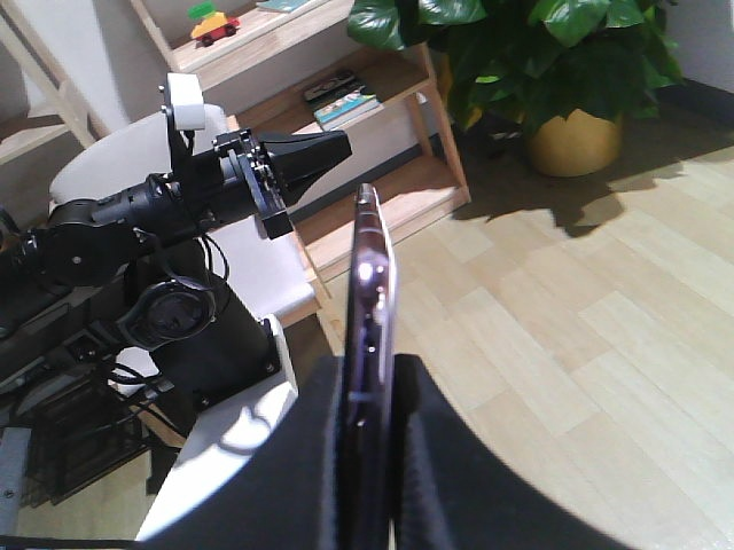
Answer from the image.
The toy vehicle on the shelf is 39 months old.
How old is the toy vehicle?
39 months old

Estimate the distance between the camera and the potted plant at [574, 138]. Give it in cm. Digits only.
174.1

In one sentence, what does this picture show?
It shows a black robot arm on the left of a room with wooden shelves, a light wood-look floor and a large green plant in a yellow pot.

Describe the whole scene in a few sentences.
The tilted view shows a room with a light wood-look floor, a leafy green plant in a yellow pot, and wooden shelves holding books and a colourful toy vehicle. On the left is a black robot arm with a gripper, in front of some white furniture. A dark, shiny, blurry object, probably part of the camera's own gripper, rises from the bottom of the view.

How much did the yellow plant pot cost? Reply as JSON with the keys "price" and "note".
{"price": null, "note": "The price can't be told from the photo."}

